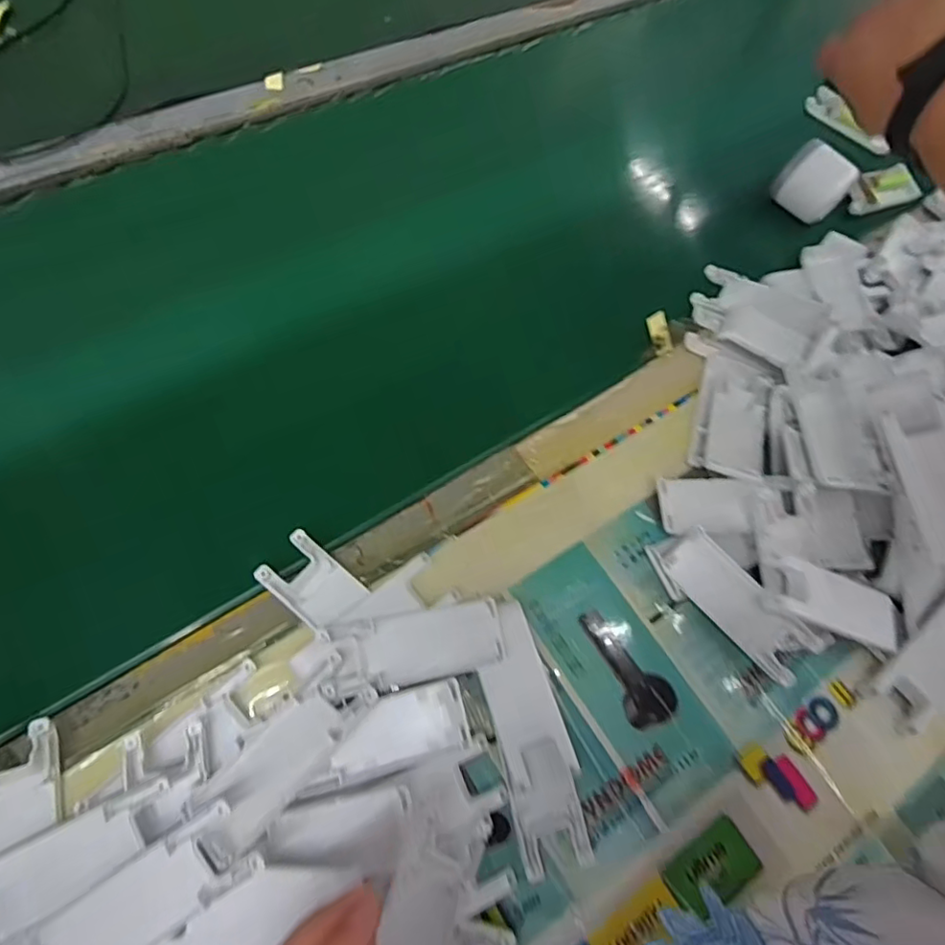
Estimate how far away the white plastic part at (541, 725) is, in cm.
34.2
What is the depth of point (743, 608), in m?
0.374
